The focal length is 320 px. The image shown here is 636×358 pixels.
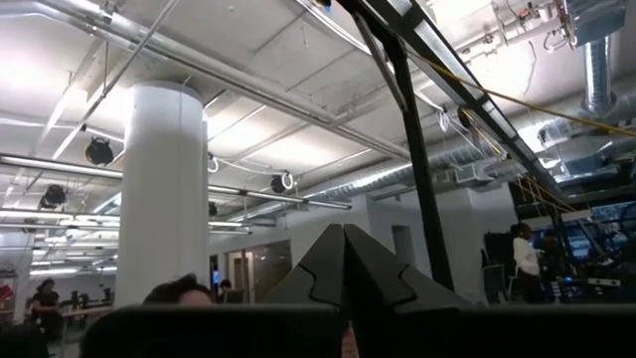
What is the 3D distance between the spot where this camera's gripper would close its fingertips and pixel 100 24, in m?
2.67

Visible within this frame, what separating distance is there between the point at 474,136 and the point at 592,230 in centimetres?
234.2

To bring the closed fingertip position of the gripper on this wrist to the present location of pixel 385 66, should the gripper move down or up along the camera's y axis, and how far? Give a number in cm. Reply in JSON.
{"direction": "up", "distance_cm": 34.2}

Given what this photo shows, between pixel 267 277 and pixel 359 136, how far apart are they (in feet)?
10.40

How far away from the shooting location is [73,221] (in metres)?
4.97

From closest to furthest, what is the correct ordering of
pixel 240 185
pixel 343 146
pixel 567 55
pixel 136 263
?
pixel 136 263, pixel 567 55, pixel 343 146, pixel 240 185

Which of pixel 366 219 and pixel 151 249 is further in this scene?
pixel 366 219

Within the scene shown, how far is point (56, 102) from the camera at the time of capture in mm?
2964

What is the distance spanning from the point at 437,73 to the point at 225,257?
5.00 m

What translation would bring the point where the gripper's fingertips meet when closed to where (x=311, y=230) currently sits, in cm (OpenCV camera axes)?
(-8.4, 89.6, 594.6)

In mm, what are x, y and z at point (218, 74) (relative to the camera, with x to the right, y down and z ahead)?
(-869, -958, 2867)

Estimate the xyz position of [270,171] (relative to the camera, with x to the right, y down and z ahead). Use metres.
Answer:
(-0.736, -0.163, 5.326)

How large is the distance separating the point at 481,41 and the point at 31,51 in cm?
365.9

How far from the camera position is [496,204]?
17.645 ft

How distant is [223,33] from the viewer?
2.62m

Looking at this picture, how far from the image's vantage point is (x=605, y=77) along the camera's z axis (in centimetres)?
315.1

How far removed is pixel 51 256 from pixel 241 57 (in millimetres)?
4782

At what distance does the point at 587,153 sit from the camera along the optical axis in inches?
189.36

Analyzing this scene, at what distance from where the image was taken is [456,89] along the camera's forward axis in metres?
2.27

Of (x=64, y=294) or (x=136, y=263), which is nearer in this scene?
(x=136, y=263)

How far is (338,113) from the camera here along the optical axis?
383.2 cm

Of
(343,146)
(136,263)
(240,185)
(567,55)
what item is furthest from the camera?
(240,185)

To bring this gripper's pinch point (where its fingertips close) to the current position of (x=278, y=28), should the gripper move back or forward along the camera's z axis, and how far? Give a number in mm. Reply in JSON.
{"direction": "forward", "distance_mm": 2535}

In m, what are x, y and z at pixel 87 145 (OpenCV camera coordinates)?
(-2.657, -0.417, 3.729)

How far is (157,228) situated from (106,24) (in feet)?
5.17

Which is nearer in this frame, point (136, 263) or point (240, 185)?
point (136, 263)

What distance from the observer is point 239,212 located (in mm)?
6123
